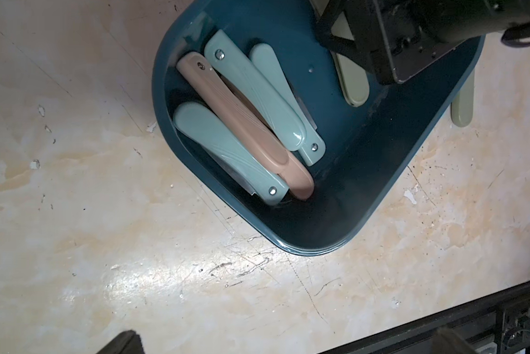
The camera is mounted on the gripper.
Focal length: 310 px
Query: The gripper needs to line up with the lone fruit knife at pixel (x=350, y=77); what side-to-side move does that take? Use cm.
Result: 5.7 cm to the right
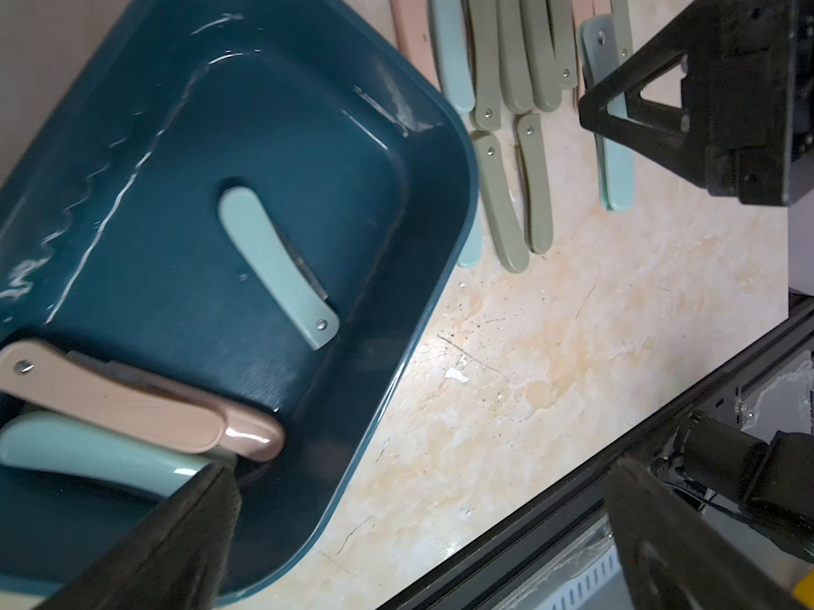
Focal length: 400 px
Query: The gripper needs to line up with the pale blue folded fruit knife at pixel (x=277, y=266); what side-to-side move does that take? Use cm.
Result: 7.6 cm to the left
